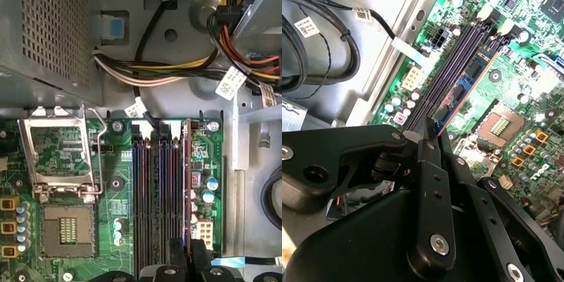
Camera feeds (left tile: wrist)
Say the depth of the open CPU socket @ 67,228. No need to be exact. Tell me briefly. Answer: It's 24 centimeters away.
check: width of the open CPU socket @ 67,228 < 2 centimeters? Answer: no
